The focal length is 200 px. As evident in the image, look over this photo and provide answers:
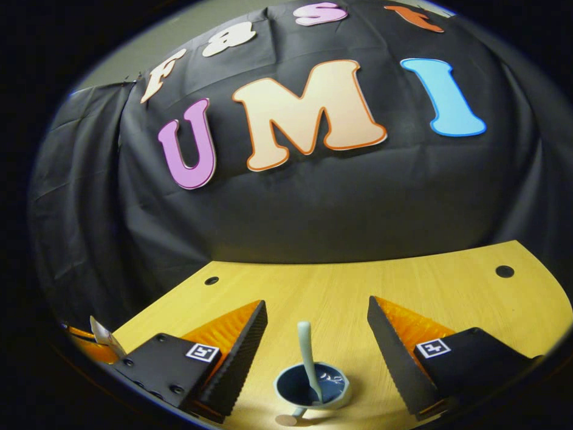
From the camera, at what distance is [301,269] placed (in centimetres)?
55.6

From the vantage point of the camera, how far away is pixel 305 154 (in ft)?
1.558

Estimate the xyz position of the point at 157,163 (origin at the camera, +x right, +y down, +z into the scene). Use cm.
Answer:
(-47.0, -20.7, 56.1)

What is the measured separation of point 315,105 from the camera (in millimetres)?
423

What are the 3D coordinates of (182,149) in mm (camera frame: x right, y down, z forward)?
(-356, -245, 551)

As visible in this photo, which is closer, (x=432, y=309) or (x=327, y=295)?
(x=432, y=309)

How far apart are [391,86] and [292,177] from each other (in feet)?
1.280

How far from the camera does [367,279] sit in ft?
1.370

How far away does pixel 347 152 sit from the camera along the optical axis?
43.4 cm

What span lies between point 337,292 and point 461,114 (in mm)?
601

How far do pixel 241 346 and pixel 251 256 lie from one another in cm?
59.6

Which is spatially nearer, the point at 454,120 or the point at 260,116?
the point at 454,120

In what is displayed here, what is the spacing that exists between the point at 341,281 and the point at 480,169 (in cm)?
50.2

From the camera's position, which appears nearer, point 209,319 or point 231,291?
point 209,319

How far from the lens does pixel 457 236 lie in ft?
1.214

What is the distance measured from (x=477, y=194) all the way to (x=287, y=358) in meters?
0.604

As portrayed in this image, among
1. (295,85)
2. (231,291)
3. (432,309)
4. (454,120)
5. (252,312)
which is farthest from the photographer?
(231,291)

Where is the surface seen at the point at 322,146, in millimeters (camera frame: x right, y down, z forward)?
(85, -195, 452)

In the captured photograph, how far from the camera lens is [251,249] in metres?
0.648

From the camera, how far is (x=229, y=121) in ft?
1.667

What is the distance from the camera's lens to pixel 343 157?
1.449 feet

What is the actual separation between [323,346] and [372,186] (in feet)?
1.345

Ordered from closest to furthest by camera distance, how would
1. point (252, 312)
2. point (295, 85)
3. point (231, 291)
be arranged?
point (252, 312)
point (295, 85)
point (231, 291)
